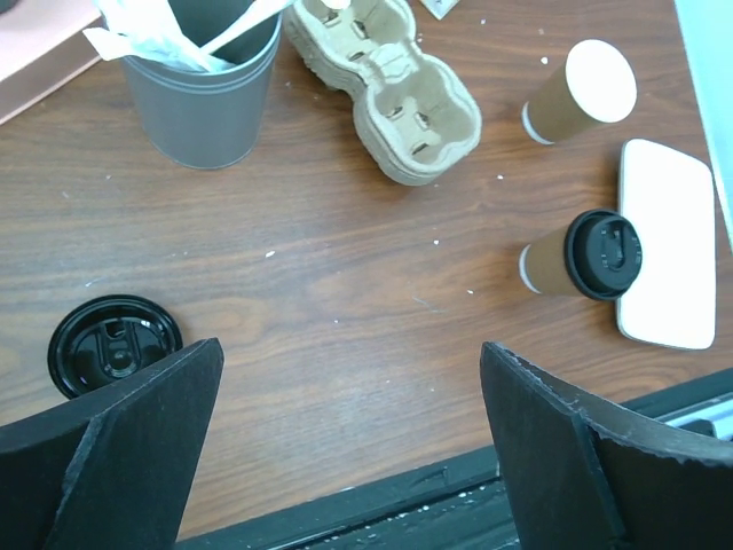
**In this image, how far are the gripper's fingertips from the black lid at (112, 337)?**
Around 28.2 centimeters.

